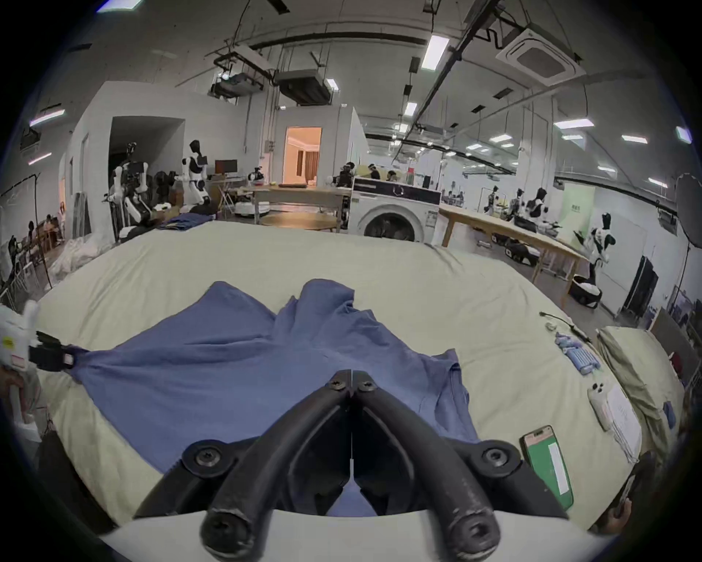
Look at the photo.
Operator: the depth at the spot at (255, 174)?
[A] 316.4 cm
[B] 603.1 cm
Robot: [A] 316.4 cm
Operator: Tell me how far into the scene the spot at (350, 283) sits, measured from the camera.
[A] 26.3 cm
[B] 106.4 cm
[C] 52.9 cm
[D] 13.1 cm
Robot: [C] 52.9 cm
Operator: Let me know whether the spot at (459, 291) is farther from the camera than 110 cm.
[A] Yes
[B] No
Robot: [B] No
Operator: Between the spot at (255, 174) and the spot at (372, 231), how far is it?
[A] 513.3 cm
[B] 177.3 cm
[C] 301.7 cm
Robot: [C] 301.7 cm
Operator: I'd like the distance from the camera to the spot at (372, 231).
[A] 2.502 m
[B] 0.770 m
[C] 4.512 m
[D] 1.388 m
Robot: [D] 1.388 m
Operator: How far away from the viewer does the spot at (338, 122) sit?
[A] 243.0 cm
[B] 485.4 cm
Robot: [B] 485.4 cm
